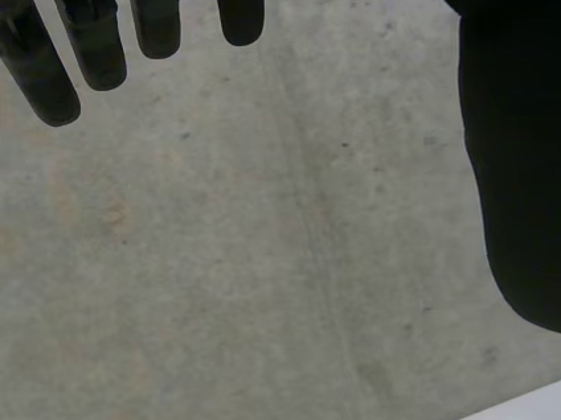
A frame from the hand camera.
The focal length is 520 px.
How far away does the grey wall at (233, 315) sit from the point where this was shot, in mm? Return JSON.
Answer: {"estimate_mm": 681}
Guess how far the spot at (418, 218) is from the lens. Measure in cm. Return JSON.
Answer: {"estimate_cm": 75.2}
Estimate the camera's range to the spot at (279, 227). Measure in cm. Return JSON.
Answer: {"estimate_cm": 70.3}
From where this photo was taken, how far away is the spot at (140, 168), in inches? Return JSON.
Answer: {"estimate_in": 26.2}
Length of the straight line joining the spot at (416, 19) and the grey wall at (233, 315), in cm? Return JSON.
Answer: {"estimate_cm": 49.6}
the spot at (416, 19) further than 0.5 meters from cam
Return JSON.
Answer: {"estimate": true}
